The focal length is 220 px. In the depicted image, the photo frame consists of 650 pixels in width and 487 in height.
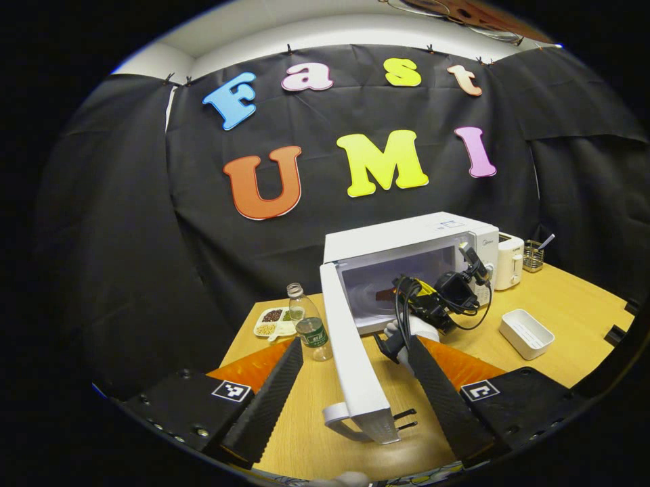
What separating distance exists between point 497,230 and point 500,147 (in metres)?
0.753

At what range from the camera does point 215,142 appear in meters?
0.704

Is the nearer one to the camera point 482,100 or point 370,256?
point 370,256

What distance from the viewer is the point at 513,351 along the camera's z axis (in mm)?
252

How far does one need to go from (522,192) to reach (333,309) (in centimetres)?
114.9

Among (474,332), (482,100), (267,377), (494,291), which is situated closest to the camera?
(267,377)

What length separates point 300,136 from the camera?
73.3cm

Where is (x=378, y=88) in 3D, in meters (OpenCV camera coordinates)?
(0.193, -0.772, 0.689)

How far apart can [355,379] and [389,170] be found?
2.627ft

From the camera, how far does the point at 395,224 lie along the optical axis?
589mm

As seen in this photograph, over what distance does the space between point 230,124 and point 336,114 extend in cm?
43.3

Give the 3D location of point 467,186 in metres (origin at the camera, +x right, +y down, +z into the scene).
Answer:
(0.586, -0.282, 0.735)

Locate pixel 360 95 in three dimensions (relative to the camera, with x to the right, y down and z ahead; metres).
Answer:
(0.114, -0.706, 0.699)

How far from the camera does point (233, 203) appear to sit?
0.750 meters

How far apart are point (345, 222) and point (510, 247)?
558mm

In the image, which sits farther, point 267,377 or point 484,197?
point 484,197

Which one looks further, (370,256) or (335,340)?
(370,256)

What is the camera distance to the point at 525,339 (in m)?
0.254

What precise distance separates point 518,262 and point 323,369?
58.8 centimetres

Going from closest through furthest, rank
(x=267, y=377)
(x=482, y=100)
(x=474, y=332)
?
1. (x=267, y=377)
2. (x=474, y=332)
3. (x=482, y=100)

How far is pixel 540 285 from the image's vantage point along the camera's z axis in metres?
0.392

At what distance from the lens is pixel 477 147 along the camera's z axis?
27.42 inches

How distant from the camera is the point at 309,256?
78.7 cm
